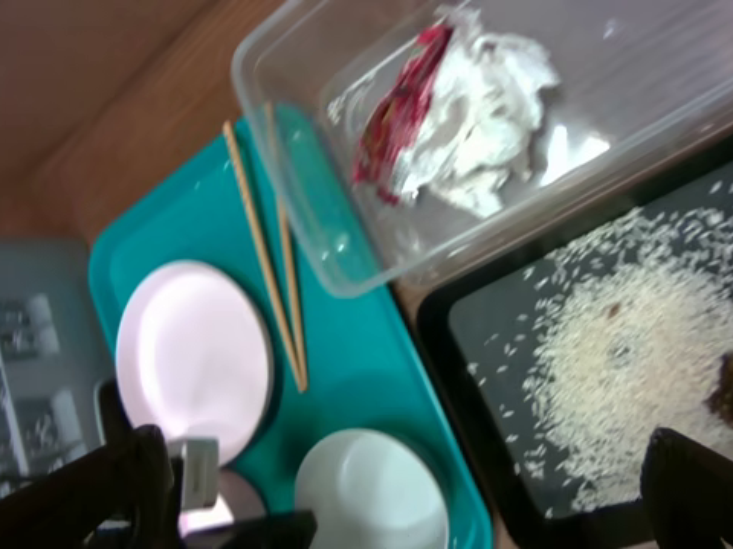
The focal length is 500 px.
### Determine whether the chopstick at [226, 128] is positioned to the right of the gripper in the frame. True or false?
False

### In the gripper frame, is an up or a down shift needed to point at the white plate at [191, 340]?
In the gripper's frame, the vertical direction toward the white plate at [191, 340] is down.

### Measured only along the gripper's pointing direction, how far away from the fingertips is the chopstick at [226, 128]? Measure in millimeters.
Along the gripper's pointing direction, the chopstick at [226, 128] lies ahead of the fingertips by 367 millimeters.

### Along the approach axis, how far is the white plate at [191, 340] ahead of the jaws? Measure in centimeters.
The axial distance from the jaws to the white plate at [191, 340] is 32.5 centimeters.

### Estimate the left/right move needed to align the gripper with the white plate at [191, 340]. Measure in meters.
In the left-right direction, the white plate at [191, 340] is displaced from the claw by 0.202 meters to the left.

